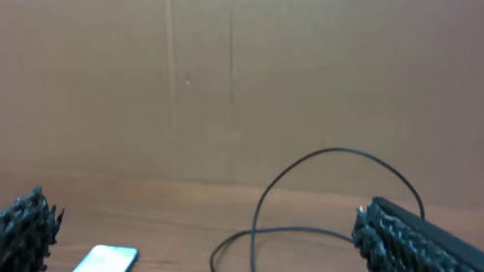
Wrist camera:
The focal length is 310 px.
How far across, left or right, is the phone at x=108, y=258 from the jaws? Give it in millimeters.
left: 156
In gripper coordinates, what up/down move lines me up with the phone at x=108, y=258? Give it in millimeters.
down: 331
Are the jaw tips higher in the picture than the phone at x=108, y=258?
yes
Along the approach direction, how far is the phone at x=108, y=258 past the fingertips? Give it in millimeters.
242
